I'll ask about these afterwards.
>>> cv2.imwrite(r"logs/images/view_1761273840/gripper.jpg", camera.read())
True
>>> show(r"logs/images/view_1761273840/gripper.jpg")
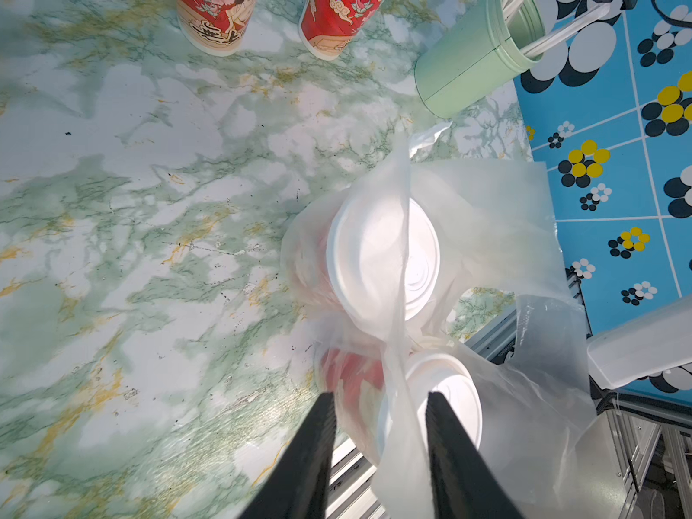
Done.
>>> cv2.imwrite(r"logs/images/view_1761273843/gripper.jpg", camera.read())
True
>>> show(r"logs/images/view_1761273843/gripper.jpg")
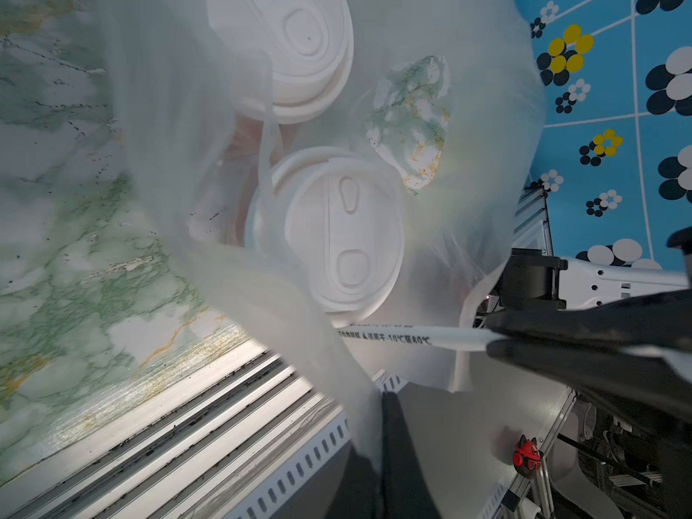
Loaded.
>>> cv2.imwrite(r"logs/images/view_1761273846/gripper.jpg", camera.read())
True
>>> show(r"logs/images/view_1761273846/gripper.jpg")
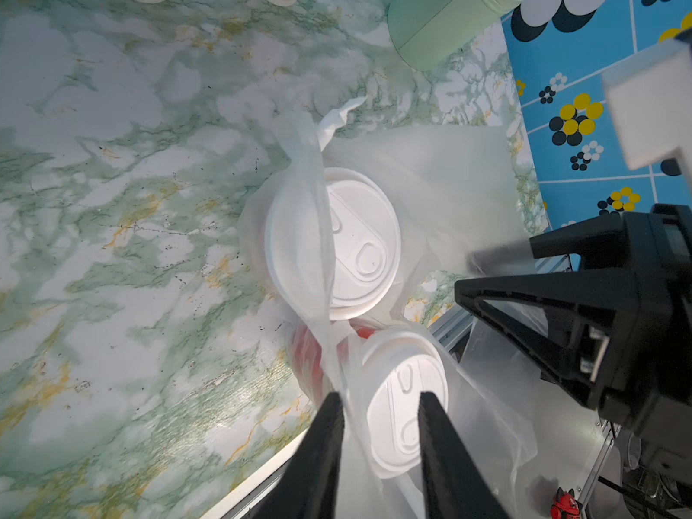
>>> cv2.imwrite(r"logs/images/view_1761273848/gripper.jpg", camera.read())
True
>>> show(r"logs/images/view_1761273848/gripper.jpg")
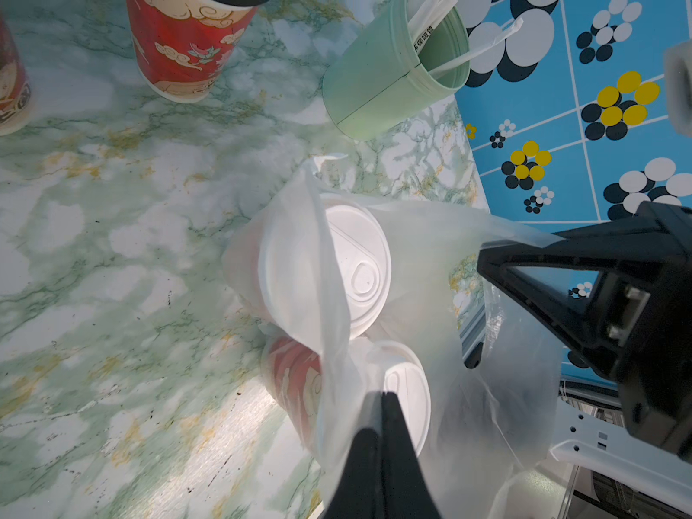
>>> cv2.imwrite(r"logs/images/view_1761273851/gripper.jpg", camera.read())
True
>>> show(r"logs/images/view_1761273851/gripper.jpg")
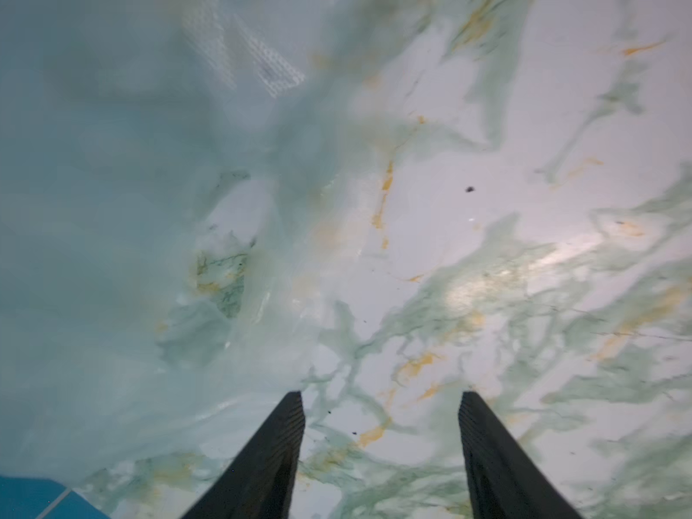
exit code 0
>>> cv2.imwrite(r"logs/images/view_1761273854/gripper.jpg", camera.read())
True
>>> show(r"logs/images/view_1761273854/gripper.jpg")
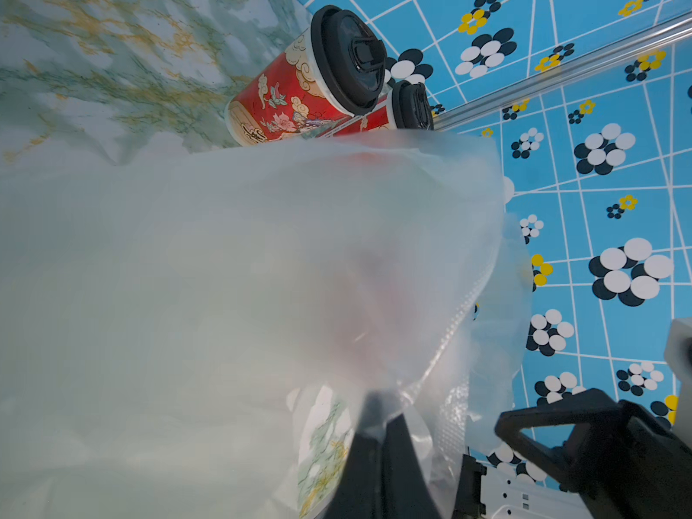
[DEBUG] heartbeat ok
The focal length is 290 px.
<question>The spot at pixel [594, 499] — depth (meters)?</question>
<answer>0.185</answer>
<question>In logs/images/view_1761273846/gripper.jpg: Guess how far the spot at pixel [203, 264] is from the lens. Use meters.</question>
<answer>0.301</answer>
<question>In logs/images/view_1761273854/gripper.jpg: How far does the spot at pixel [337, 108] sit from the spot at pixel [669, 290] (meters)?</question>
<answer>0.774</answer>
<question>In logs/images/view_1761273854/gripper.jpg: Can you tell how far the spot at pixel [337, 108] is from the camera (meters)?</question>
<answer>0.271</answer>
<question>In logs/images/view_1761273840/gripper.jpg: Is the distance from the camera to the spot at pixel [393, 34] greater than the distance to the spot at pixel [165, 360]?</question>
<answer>Yes</answer>
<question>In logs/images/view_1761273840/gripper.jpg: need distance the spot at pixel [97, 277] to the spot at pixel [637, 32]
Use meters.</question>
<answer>0.837</answer>
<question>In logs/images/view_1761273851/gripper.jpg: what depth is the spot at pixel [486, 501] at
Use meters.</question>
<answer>0.077</answer>
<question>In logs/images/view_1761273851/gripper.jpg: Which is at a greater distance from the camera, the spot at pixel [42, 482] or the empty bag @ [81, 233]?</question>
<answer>spot at pixel [42, 482]</answer>
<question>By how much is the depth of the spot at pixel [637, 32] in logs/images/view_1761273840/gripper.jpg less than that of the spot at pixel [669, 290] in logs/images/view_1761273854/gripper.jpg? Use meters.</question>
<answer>0.110</answer>
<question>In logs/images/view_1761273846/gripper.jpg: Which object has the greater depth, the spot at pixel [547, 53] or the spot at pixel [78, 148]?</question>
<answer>spot at pixel [547, 53]</answer>
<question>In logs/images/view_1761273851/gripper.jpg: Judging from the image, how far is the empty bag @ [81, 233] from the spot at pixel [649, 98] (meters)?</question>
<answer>0.262</answer>
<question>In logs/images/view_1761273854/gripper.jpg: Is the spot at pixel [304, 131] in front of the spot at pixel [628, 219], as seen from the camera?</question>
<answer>Yes</answer>
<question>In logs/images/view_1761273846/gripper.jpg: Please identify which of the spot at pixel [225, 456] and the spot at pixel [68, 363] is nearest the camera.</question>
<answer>spot at pixel [68, 363]</answer>
